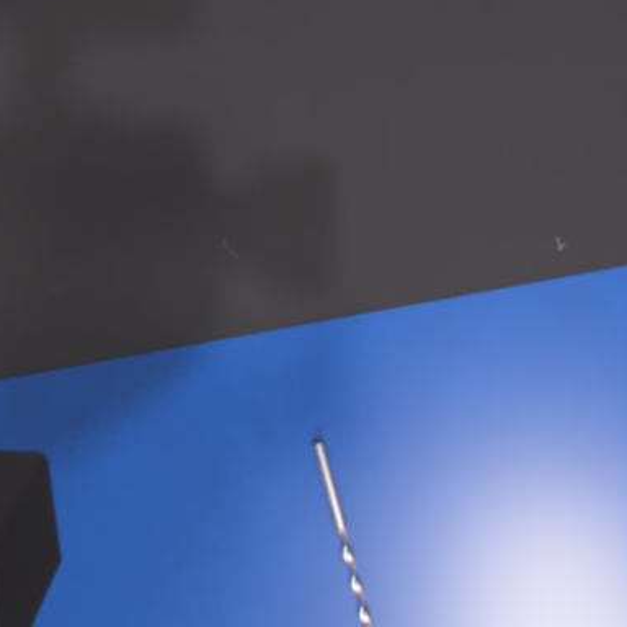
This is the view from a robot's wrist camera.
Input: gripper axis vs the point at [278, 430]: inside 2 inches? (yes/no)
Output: no
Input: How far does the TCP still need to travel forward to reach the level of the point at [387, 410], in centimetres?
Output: 15.2
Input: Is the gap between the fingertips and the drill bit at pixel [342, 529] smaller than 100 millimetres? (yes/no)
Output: no
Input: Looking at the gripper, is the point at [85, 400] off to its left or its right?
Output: left
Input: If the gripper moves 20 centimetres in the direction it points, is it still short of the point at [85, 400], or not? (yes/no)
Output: no
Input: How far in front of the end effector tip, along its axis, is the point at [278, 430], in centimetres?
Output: 14.9
